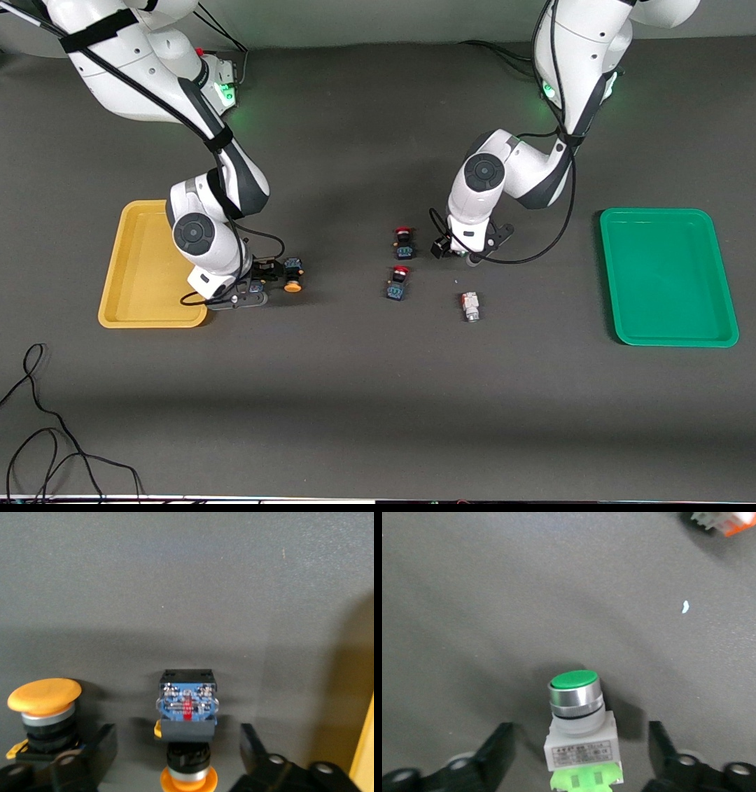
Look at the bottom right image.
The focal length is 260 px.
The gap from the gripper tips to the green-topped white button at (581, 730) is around 41 mm.
